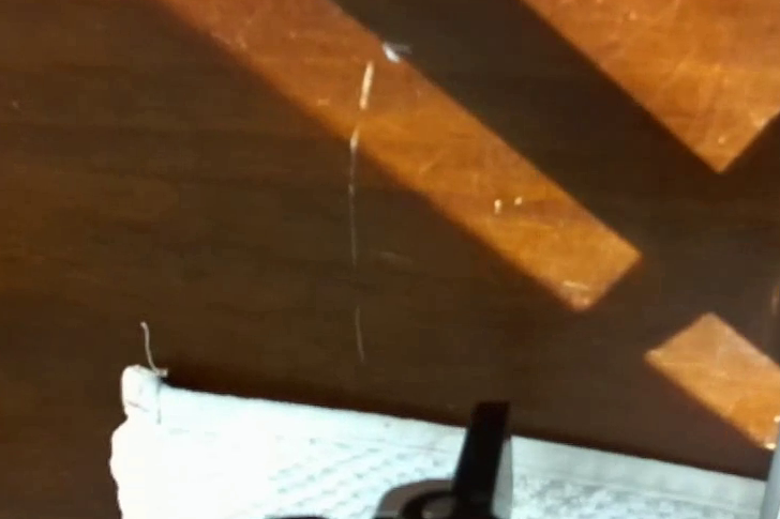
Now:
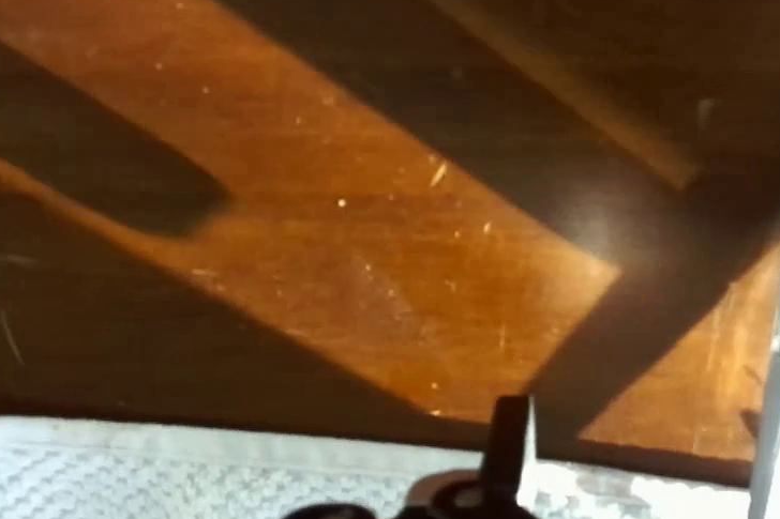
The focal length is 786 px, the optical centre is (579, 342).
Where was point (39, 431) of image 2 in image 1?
[369, 427]
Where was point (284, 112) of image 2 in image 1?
[707, 131]
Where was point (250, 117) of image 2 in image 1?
[670, 133]
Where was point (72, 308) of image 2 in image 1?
[430, 309]
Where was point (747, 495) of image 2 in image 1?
out of view
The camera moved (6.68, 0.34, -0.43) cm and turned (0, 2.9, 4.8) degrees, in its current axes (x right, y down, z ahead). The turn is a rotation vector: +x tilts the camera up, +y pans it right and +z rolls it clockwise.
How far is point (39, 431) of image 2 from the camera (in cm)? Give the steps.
In image 1: (369, 427)
Lens distortion: small
Without the rotation = (369, 427) rotated by (0, -2.9, -4.8) degrees = (334, 447)
Parallax in x = 334 - 39 = 295 px
Pixels from centre = 334 - 579 = -245 px
Depth = (focal length * move right - pixels from centre * move ahead) / parallax = (786 * 6.68 - (-245) * (-0.43)) / 295 = (5250.48 - 105.35) / 295 = 5145.13 / 295 = 17.4 cm
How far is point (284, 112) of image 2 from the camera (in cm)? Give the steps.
In image 1: (707, 131)
Lens distortion: small
Without the rotation = (707, 131) rotated by (0, -2.9, -4.8) degrees = (649, 124)
Parallax in x = 649 - 284 = 365 px
Pixels from centre = 649 - 579 = 70 px
Depth = (focal length * move right - pixels from centre * move ahead) / parallax = (786 * 6.68 - 70 * (-0.43)) / 365 = (5250.48 - (-30.1)) / 365 = 5280.58 / 365 = 14.5 cm
